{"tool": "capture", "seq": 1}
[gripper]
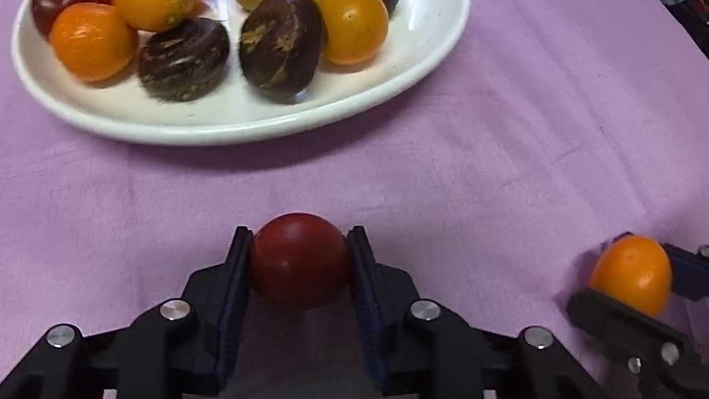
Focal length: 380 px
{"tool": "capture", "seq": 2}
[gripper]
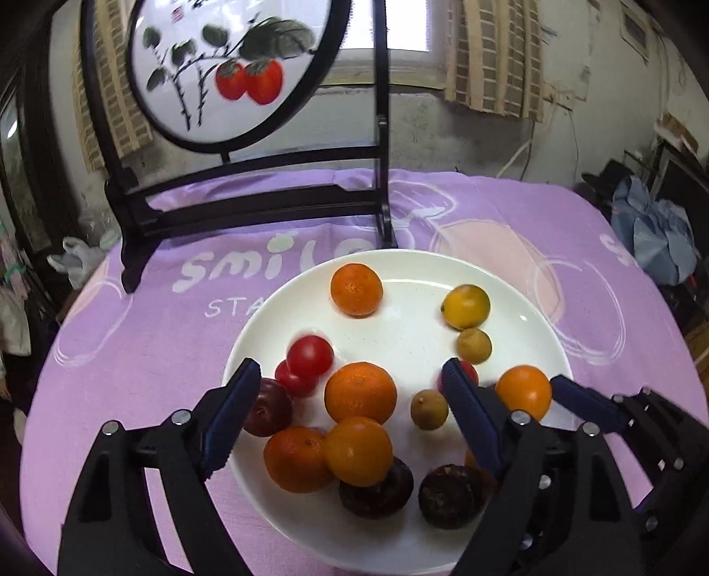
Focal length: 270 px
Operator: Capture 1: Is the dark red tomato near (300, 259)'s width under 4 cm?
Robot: Yes.
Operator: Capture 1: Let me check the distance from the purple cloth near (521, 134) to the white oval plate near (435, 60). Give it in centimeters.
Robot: Roughly 6.8 cm in a straight line.
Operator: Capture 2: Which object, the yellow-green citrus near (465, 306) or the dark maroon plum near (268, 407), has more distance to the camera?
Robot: The yellow-green citrus, by depth.
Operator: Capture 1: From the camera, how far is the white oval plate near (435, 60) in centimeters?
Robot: Roughly 13.5 cm from the viewpoint.
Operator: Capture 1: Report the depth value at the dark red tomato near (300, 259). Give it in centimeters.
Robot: 9.9 cm or so.
